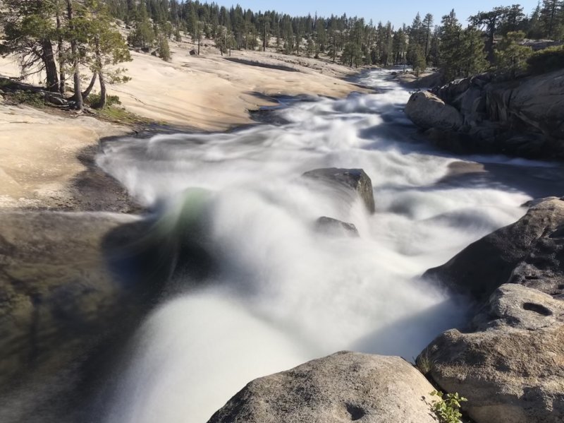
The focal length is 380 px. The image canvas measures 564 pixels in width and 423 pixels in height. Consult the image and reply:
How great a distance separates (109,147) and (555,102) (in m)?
25.3

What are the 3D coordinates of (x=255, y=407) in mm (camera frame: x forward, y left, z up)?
(4469, 312, -2311)

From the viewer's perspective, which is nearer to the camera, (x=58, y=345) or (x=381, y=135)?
(x=58, y=345)

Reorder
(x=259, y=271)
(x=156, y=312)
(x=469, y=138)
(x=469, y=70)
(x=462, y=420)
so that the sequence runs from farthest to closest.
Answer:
1. (x=469, y=70)
2. (x=469, y=138)
3. (x=259, y=271)
4. (x=156, y=312)
5. (x=462, y=420)

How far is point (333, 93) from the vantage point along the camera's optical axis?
53.5 metres

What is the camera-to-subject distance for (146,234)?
12102mm

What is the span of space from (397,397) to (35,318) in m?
7.64

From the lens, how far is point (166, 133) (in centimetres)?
2252

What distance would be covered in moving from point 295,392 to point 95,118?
20.1m

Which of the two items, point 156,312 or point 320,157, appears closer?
point 156,312

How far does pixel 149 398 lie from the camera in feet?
23.2

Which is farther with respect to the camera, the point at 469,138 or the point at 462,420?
the point at 469,138

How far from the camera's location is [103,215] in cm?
1219

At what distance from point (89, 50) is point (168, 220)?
13.0 meters

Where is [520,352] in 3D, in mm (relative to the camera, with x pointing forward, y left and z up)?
(4887, -3077, -1818)

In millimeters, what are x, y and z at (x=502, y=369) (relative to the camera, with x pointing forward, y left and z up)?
(4785, -2782, -1994)

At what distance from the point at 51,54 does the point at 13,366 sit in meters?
18.2

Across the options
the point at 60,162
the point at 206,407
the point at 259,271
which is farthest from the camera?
the point at 60,162

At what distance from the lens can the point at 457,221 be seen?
1491 centimetres

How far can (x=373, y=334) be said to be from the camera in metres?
8.48

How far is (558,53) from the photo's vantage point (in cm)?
2467

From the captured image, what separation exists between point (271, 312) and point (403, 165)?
15989 millimetres

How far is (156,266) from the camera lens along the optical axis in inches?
422
